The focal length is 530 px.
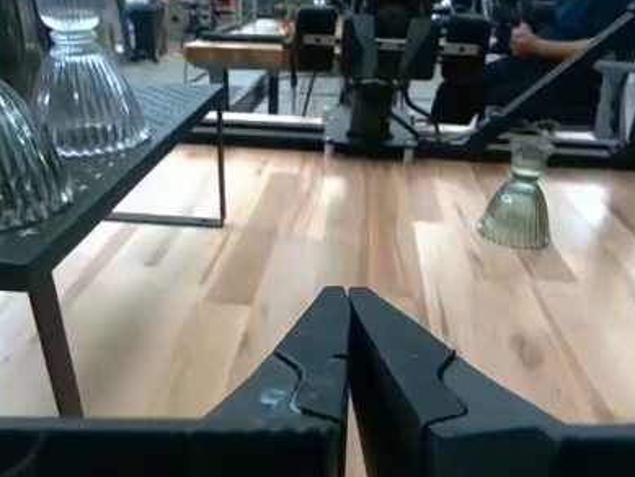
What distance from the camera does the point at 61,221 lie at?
0.706 feet

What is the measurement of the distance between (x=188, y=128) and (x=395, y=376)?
327mm

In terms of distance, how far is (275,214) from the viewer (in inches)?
21.29

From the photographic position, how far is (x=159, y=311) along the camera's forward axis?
390mm

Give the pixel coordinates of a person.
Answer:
(588, 13)

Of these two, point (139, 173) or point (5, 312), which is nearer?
point (139, 173)

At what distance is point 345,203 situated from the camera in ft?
1.878

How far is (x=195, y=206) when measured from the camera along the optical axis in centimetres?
55.4

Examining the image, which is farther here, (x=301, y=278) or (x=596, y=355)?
(x=301, y=278)

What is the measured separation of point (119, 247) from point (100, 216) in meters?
0.242

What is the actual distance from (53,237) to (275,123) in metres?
0.605

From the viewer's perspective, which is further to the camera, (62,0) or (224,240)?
(224,240)

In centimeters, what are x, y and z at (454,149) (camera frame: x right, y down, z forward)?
(18.6, -12.1, 72.4)

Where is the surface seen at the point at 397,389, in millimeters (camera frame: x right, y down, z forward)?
(11, 20, 71)

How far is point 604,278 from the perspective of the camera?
0.455 meters

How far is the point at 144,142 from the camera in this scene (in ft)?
1.005

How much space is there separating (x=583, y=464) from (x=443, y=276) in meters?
0.422

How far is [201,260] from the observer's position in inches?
17.92
